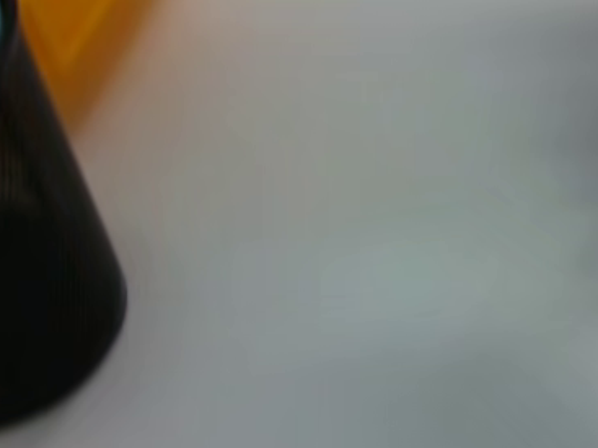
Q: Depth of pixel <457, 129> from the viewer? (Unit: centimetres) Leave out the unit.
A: 32.1
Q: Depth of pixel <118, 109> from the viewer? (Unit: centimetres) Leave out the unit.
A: 34.7
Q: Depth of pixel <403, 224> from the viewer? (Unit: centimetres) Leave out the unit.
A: 30.0
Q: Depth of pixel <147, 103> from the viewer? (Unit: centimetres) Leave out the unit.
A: 34.7
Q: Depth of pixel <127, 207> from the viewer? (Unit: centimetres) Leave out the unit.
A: 31.7
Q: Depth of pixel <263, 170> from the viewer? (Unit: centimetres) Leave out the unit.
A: 32.1
